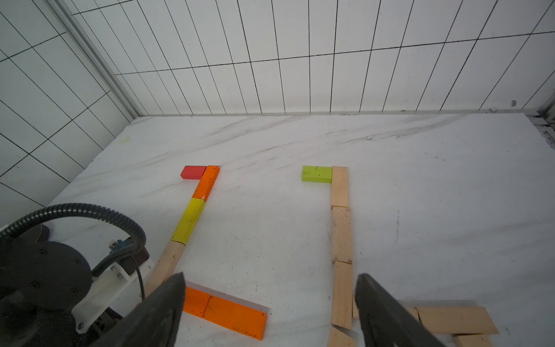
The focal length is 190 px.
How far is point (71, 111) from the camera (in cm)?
57.9
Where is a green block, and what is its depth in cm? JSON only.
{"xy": [316, 174], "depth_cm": 39.7}
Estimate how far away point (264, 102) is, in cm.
58.3
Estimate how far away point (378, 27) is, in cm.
39.0
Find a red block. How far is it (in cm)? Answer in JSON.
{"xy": [194, 172], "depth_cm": 46.3}
